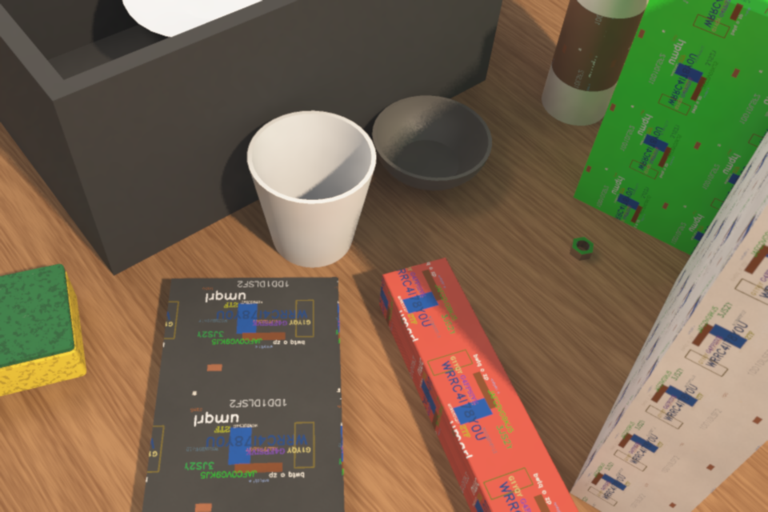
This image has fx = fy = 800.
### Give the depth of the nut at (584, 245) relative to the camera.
around 62.9 cm

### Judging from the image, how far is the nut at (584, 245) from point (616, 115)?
around 10.5 cm

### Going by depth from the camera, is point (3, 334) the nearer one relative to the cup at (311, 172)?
yes

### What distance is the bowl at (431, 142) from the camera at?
around 68.7 cm

